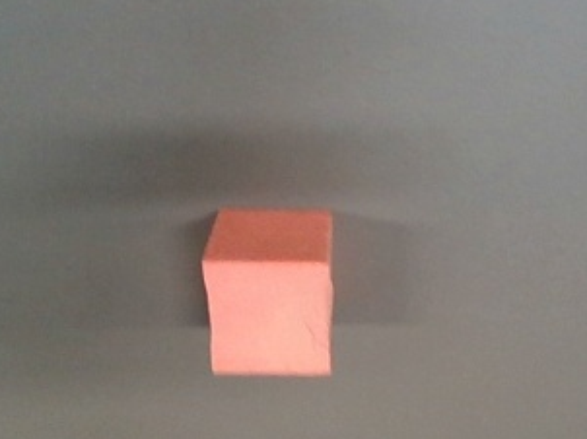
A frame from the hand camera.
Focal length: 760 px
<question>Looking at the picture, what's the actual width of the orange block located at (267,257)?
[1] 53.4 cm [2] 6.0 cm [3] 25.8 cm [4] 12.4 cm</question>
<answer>2</answer>
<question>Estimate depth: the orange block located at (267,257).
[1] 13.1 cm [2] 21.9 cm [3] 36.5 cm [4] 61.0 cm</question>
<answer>3</answer>
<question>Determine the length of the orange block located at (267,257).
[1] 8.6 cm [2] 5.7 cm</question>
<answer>1</answer>
